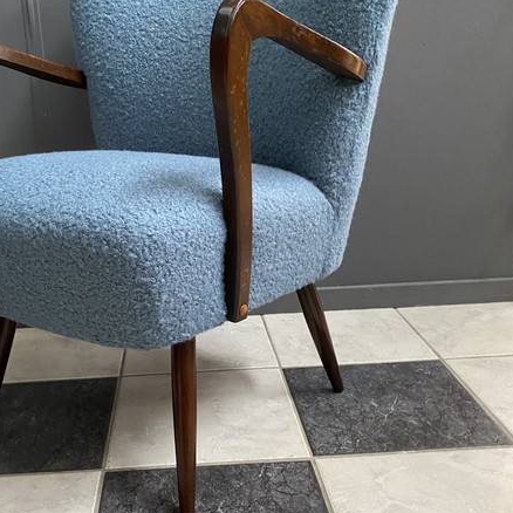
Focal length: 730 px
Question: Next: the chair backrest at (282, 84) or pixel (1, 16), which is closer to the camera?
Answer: the chair backrest at (282, 84)

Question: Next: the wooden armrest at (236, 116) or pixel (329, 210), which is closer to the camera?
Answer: the wooden armrest at (236, 116)

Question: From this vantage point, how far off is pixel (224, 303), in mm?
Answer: 987 mm

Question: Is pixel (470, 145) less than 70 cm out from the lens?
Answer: no

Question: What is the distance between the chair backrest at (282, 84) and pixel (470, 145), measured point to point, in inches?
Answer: 28.3 in

